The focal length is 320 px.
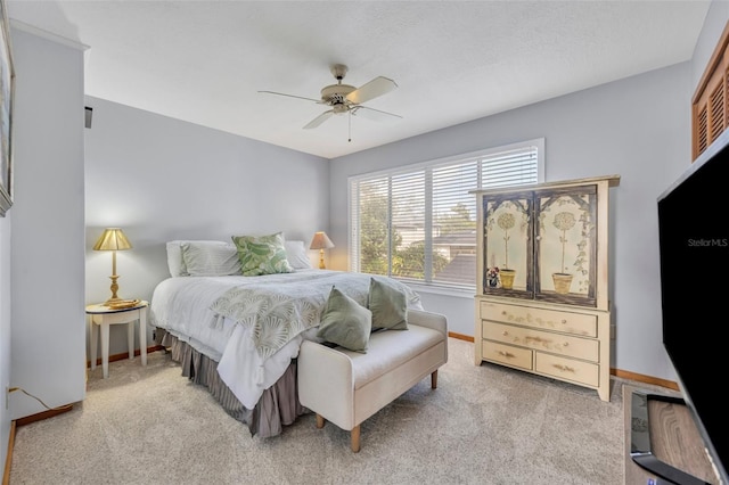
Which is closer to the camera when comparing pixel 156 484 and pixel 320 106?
pixel 156 484

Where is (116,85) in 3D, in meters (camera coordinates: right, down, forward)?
(-2.10, -1.33, 2.68)

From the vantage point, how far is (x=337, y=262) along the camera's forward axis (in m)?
5.12

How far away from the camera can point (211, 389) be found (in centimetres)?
240

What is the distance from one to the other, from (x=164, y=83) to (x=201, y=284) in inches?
67.4

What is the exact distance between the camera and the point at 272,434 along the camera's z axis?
1872 mm

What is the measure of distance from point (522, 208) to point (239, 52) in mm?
2494

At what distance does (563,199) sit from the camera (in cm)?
248

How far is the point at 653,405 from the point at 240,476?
1840 millimetres

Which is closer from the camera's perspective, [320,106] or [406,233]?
[320,106]

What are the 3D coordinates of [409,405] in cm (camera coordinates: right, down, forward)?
(32, 117, 226)

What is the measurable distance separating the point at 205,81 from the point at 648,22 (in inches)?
123

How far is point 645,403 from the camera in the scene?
45.7 inches

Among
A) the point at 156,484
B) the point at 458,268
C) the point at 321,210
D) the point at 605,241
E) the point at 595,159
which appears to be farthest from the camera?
the point at 321,210

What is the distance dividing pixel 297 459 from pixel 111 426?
128 cm

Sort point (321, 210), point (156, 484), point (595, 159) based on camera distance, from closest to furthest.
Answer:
point (156, 484) < point (595, 159) < point (321, 210)

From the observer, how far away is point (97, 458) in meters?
1.73

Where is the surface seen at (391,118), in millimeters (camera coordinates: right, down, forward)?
(285, -1314, 3359)

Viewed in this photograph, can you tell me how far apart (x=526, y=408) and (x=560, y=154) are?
2.25 meters

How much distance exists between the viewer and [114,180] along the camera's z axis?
3053mm

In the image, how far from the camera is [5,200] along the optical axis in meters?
1.38

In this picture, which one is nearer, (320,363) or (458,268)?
(320,363)

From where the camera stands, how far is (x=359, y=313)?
2.10m
